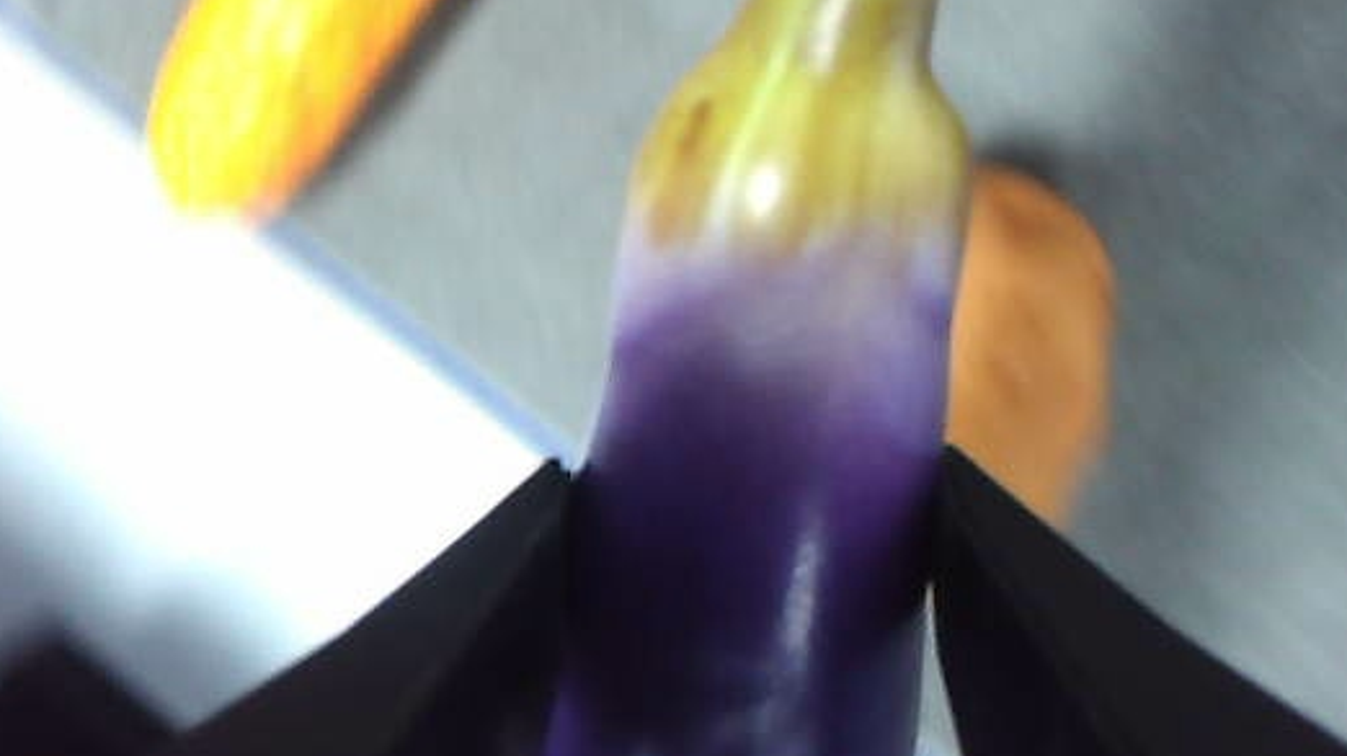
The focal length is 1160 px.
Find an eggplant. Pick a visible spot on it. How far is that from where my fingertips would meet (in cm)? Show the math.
Where the fingertips would meet: pixel (754, 492), depth ≈ 12.3 cm
Eggplant: pixel (752, 514), depth ≈ 9.8 cm
Ahead = object depth - fingertip depth = 9.8 - 12.3 = -2.5 cm
Right of the fingertips ≈ 0.0 cm
Down from the fingertips ≈ -0.4 cm
Distance = sqrt(ahead^2 + right^2 + down^2) = sqrt((-2.5)^2 + 0.0^2 + (-0.4)^2) = 2.5 cm
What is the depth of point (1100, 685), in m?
0.08
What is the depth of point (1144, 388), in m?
0.28
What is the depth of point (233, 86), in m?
0.27
